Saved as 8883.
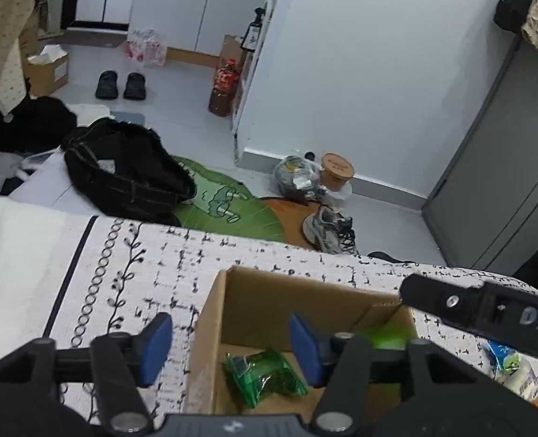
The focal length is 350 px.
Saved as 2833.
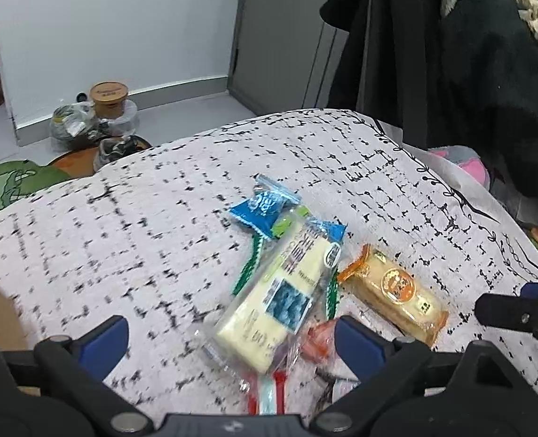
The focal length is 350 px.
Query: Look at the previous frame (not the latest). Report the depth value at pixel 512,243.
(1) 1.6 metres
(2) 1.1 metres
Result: (2)
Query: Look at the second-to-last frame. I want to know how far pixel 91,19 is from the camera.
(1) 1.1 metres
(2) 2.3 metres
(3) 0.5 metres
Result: (2)
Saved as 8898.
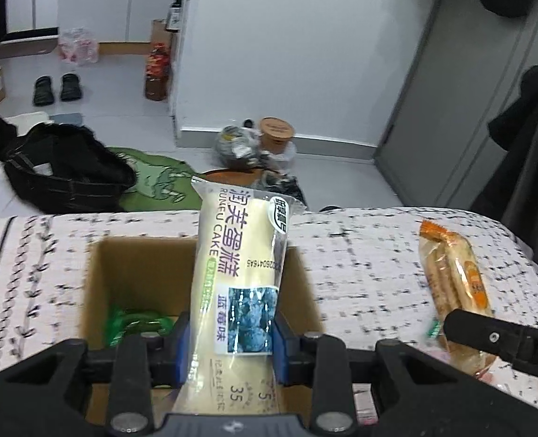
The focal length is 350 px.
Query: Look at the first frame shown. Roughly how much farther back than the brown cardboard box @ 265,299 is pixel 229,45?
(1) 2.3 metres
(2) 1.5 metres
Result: (2)
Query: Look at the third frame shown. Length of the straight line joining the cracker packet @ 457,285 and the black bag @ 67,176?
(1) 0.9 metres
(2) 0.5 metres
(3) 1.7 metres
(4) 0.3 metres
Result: (1)
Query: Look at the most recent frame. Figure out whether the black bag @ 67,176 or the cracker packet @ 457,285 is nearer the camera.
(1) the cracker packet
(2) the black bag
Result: (1)
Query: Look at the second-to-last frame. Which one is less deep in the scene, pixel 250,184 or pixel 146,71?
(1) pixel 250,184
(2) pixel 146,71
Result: (1)
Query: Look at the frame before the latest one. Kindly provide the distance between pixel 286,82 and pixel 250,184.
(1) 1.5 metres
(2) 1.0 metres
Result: (2)
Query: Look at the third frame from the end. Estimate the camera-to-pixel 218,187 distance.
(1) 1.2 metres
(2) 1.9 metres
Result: (1)
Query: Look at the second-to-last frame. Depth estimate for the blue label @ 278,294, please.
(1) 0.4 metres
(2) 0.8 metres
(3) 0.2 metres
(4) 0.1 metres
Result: (3)
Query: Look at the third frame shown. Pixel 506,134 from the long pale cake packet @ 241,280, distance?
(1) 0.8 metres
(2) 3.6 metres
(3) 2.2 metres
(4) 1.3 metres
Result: (1)
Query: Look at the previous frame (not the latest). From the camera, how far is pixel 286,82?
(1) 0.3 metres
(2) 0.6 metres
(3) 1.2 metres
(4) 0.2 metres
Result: (3)
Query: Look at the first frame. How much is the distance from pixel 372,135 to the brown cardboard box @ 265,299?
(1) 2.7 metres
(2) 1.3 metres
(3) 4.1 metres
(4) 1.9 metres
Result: (2)
